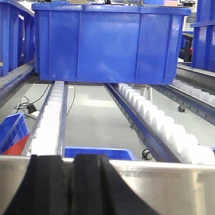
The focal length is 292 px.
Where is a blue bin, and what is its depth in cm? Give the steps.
Pixel: (110, 39)
Edge pixels: (35, 40), (179, 47)
Apparent size = sqrt((179 - 35)^2 + (47 - 40)^2) = 144 px
Actual size: about 32.8 cm
Distance = focal length * actual size / apparent size = 292 * 32.8 / 144 = 66.5 cm
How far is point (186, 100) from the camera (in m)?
0.634
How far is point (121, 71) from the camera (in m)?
0.675
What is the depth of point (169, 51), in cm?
65.8
